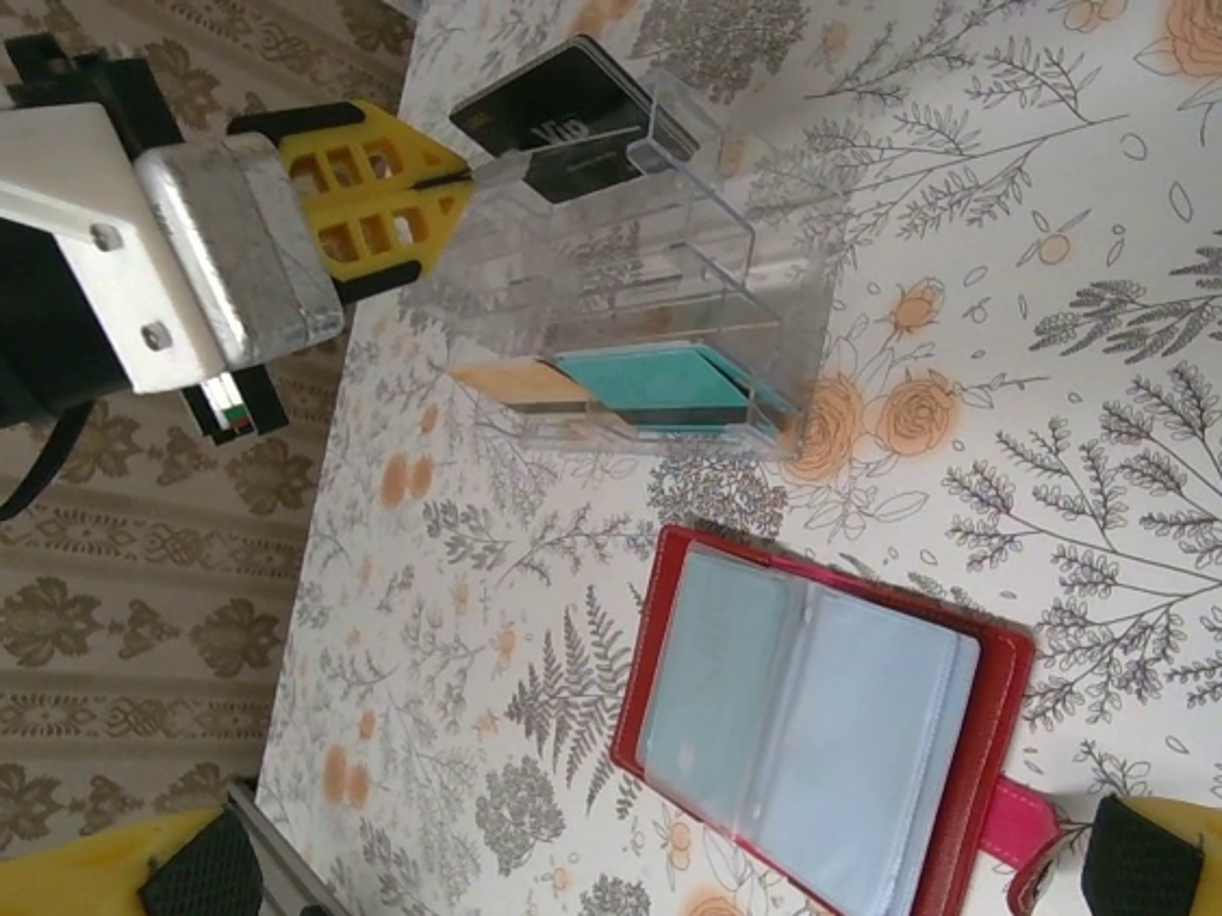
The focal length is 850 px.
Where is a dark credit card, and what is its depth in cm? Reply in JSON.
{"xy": [574, 96], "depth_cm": 27.4}
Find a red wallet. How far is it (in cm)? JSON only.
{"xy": [988, 812], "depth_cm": 24.0}
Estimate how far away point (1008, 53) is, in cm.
28.0
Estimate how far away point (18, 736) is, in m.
0.624
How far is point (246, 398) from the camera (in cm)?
22.3
